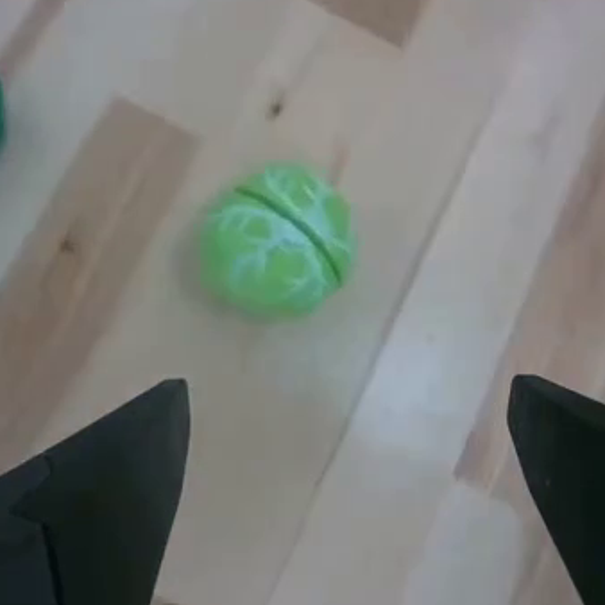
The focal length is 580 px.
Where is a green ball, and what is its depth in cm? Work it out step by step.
Position in the image: (280, 247)
Endpoints: (224, 297), (332, 188)
Apparent size = √((332 - 224)² + (297 - 188)²) = 153 px
Real size ≈ 4.8 cm
Distance from the camera = focal length × real size / apparent size = 580 × 4.8 / 153 = 18.2 cm
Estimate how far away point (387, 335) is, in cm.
21.8
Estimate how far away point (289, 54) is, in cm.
22.8
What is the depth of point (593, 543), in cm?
8.1
